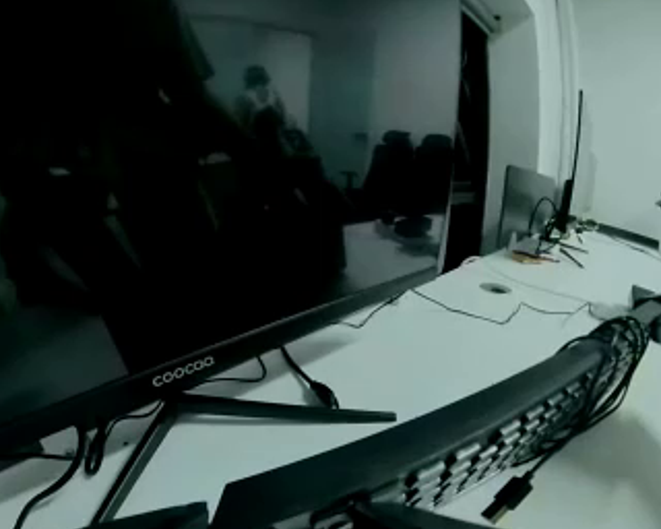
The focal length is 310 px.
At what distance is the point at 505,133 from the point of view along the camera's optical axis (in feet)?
4.835

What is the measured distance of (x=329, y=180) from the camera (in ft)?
0.749

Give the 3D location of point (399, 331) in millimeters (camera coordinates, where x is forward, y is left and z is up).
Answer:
(454, -104, -96)

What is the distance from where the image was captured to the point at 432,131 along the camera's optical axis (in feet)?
0.983

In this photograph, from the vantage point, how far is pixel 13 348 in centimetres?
10.6

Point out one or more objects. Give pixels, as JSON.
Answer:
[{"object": "keyboard", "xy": [447, 437]}]

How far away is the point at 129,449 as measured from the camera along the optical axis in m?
0.221

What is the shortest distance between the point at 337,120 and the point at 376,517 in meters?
0.226

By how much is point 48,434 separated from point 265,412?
0.182 metres

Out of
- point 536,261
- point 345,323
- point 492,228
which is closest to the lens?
point 345,323

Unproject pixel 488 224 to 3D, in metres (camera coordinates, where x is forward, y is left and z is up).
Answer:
(1.613, -0.815, 0.231)

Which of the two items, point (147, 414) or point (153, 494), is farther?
point (147, 414)

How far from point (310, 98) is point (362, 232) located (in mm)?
112

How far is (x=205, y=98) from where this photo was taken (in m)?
0.155

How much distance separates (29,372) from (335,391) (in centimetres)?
28.0

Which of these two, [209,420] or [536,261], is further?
[536,261]

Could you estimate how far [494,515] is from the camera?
16.5 cm

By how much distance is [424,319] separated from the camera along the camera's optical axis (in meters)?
0.495
